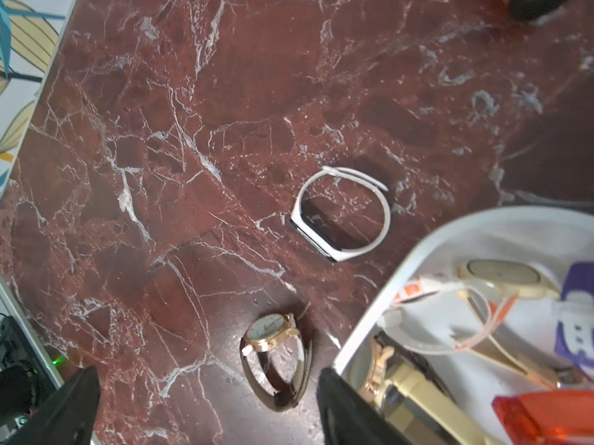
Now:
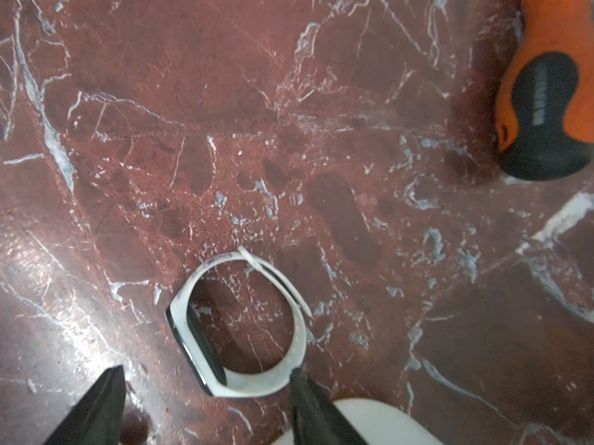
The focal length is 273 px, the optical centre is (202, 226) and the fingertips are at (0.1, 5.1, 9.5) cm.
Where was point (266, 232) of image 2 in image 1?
[340, 154]
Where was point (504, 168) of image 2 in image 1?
[522, 18]
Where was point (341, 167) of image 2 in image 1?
[379, 89]
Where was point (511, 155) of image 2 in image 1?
[513, 9]
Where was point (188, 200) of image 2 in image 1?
[284, 158]
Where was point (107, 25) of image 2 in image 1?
[214, 93]
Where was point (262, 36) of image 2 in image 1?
[297, 47]
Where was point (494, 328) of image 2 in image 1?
[586, 138]
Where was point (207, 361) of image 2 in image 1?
[326, 243]
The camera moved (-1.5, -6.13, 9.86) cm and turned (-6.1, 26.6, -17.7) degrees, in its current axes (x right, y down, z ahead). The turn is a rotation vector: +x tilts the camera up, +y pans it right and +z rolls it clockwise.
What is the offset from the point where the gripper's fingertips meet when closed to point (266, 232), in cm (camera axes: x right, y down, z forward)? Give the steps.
Same point in image 1: (340, 154)
Lens distortion: small, but non-square pixels can throw off triangulation
Estimated depth: about 14.3 cm
Right of the camera = (x - centre x) * depth / focal length = (266 - 202) * 14.3 / 273 = 3.4 cm
Down from the camera = (y - centre y) * depth / focal length = (232 - 226) * 14.3 / 273 = 0.3 cm
From the fingertips = (right, down, depth) - fingertips = (3.4, 0.3, 14.3) - (0.1, 5.1, 9.5) = (3.3, -4.8, 4.8) cm
Between the fingers? no
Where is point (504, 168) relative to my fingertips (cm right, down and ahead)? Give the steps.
Same point in image 1: (522, 18)
Lens distortion: small
Without the rotation = (522, 18) rotated by (6.1, -26.6, 17.7) degrees = (360, 113)
Parallax in x = 360 - 504 = -144 px
Pixels from centre = 360 - 202 = 158 px
Depth = (focal length * move right - pixels from centre * move ahead) / parallax = (273 * (-1.5) - 158 * 9.86) / (-144) = (-409.5 - 1557.88) / (-144) = -1967.38 / (-144) = 13.7 cm
Right of the camera: about 15.3 cm
Down from the camera: about -2.7 cm
From the fingertips = (right, down, depth) - fingertips = (15.3, -2.7, 13.7) - (0.1, 5.1, 9.5) = (15.2, -7.8, 4.2) cm
Between the fingers? no
